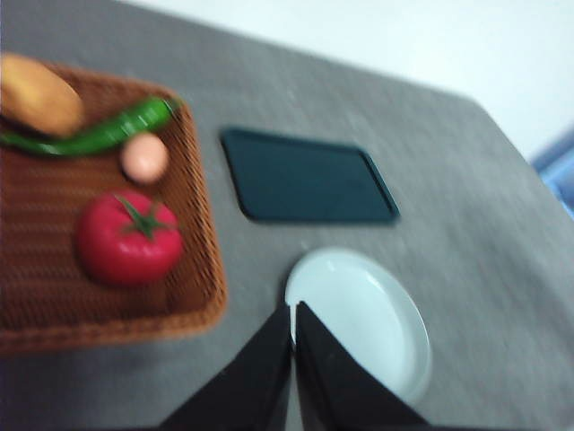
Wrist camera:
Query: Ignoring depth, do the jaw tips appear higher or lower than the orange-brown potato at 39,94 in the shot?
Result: The jaw tips are lower in the shot.
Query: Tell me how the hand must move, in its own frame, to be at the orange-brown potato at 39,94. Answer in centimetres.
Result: Using the gripper's own axes, the move from the fingertips to the orange-brown potato at 39,94 is 21.5 cm left, 4.6 cm up and 25.3 cm forward.
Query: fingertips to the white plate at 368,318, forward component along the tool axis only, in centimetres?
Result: Ignoring sideways offset, the white plate at 368,318 is ahead of the fingertips along the gripper's pointing direction by 30.3 cm.
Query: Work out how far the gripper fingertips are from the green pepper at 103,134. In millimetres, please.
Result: Distance from the claw tips to the green pepper at 103,134 is estimated at 364 mm.
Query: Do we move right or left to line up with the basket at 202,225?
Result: To bring the tool in line with the basket at 202,225, nudge it left.
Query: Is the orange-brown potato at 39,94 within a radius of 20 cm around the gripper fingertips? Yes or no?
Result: no
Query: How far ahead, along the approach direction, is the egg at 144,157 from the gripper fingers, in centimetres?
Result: The along-axis distance from the fingertips to the egg at 144,157 works out to 29.7 cm.
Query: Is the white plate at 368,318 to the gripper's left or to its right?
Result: To reach the white plate at 368,318, the hand has to go right.
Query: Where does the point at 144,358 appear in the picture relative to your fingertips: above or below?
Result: The point at 144,358 appears below the fingertips in the picture.
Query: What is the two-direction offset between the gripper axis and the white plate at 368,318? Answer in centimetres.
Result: To line the gripper up with the white plate at 368,318 in its own frame, it should move 8.6 cm right and 21.0 cm down.
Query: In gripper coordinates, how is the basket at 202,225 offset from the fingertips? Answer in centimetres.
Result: Measured from the fingertips in the gripper's own frame, the basket at 202,225 lies 8.5 cm left, 6.8 cm down and 24.0 cm forward.
